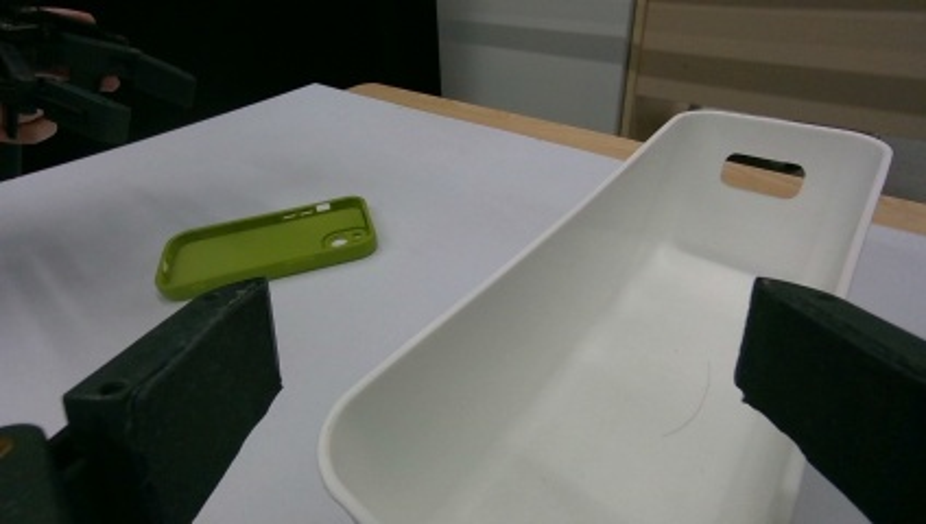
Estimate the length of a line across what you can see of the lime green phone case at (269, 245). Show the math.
Actual span ≈ 15.1 cm
Opposite edges: (157, 271), (370, 222)
Span in pixels = √((370 - 157)² + (271 - 222)²) = 219 px
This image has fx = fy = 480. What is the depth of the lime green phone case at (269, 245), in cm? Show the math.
Distance = focal length × actual span / span in pixels = 480 × 15.1 / 219 = 33.1 cm
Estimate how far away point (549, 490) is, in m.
0.194
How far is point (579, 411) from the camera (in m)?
0.223
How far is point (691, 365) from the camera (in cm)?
24.0
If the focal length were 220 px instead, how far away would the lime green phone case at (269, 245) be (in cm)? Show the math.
Distance = focal length × actual span / span in pixels = 220 × 15.1 / 219 = 15.2 cm
